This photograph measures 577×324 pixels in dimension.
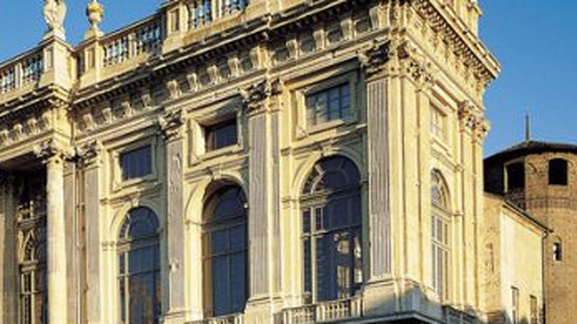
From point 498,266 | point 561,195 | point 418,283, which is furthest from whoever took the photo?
point 561,195

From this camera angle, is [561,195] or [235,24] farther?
[561,195]

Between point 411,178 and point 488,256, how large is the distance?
8.91 metres

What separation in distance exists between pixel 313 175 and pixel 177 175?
5.23 meters

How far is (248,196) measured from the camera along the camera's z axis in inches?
1438

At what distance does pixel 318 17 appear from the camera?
35.5m

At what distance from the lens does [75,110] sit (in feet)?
139

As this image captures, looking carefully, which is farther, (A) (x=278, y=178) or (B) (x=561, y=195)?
(B) (x=561, y=195)

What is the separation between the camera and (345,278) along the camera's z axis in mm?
34734

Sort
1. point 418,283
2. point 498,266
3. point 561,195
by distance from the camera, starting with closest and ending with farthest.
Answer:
point 418,283 < point 498,266 < point 561,195

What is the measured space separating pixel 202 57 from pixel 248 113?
2.73m

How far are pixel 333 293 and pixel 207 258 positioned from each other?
208 inches

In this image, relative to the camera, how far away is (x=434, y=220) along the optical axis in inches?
1449

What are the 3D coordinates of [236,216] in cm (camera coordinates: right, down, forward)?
(-167, 178, 3760)

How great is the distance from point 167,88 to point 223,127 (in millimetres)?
2571

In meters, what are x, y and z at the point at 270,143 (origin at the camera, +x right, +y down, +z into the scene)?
(-0.58, -0.57, 36.26)

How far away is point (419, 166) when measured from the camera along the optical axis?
1356 inches

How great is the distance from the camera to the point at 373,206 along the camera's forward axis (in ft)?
110

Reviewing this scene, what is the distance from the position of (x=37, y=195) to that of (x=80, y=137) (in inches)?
138

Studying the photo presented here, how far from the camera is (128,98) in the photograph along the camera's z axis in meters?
40.8

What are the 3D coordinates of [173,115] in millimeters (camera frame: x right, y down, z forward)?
(-3856, -1571, 38893)

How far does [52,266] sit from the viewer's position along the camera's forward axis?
41301 millimetres
